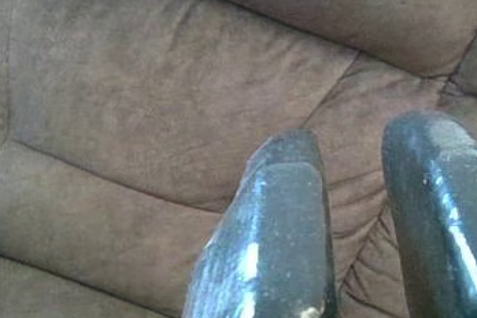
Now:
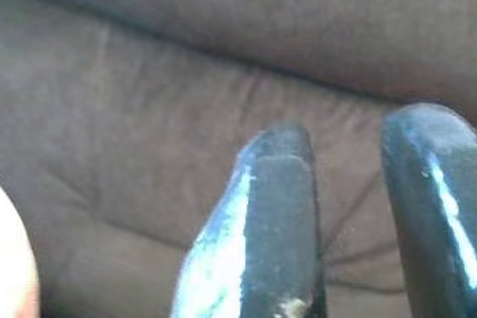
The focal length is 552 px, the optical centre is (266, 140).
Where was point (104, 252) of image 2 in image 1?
[16, 175]
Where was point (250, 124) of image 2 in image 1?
[181, 49]
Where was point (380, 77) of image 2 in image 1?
[322, 14]
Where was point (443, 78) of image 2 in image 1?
[386, 22]
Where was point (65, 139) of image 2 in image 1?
out of view
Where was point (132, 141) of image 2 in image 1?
[51, 58]
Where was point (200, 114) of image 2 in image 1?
[128, 35]
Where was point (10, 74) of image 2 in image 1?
out of view
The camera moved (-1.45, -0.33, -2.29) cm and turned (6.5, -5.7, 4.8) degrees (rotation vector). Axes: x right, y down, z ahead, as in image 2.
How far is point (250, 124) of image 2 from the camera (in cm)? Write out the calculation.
Match in image 1: (181, 49)
Lens distortion: small
Without the rotation = (181, 49) rotated by (-6.5, 5.7, -4.8) degrees = (233, 118)
Shift in x = 233 - 250 = -17 px
Pixels from centre = 233 - 266 = -33 px
Depth = (focal length * move right - pixels from centre * move ahead) / shift = (552 * (-1.45) - (-33) * (-2.29)) / (-17) = (-800.4 - 75.57) / (-17) = -875.97 / (-17) = 51.5 cm
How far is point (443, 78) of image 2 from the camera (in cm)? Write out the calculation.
Match in image 1: (386, 22)
Lens distortion: small
Without the rotation = (386, 22) rotated by (-6.5, 5.7, -4.8) degrees = (434, 72)
Shift in x = 434 - 443 = -9 px, too small to triangulate
Estimated depth ≈ 50.3 cm
